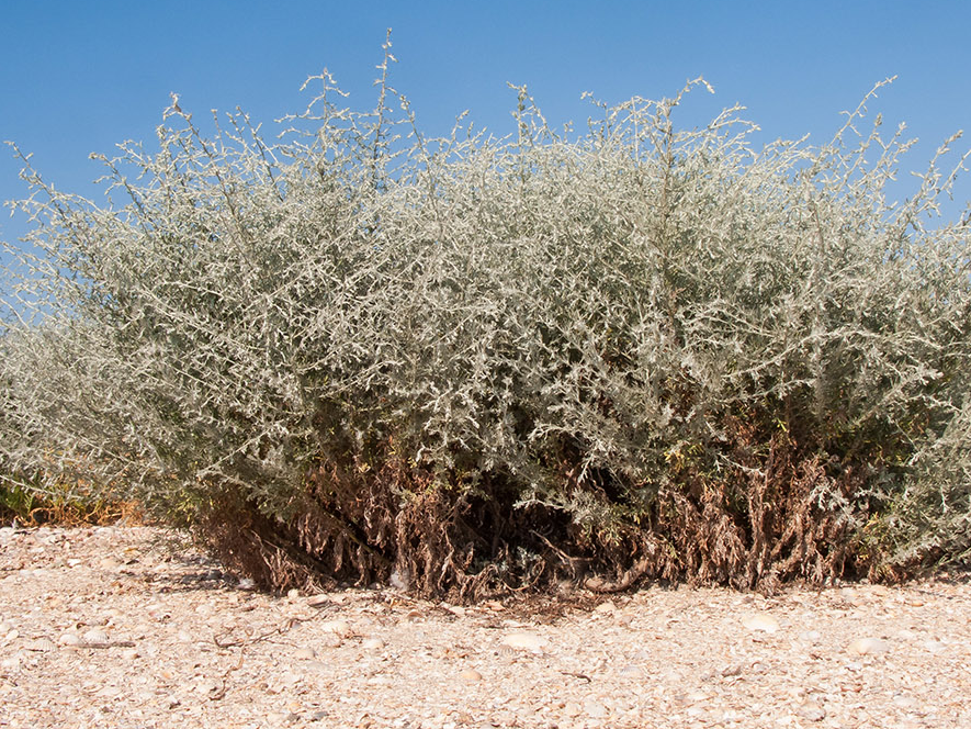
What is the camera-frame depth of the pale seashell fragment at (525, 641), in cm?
457.0
